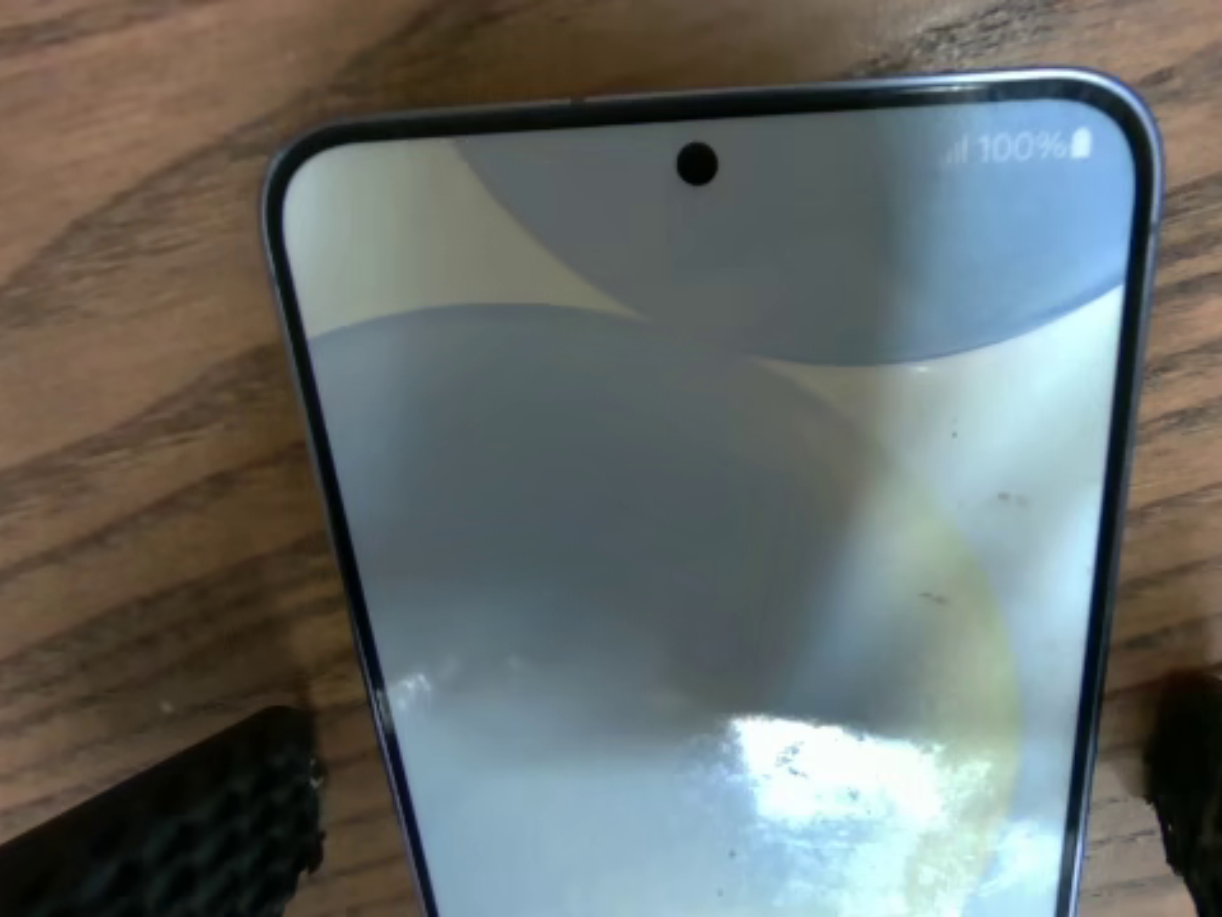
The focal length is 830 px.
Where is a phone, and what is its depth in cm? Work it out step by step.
Location: (716, 332)
Opposite edges: (327, 505), (1124, 490)
Size in pixels = √((1124 - 327)² + (505 - 490)²) = 797 px
Real size ≈ 7.5 cm
Distance from the camera = focal length × real size / size in pixels = 830 × 7.5 / 797 = 7.8 cm
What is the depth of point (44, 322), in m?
0.08
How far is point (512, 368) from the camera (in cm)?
7.4
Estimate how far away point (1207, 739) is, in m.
0.09
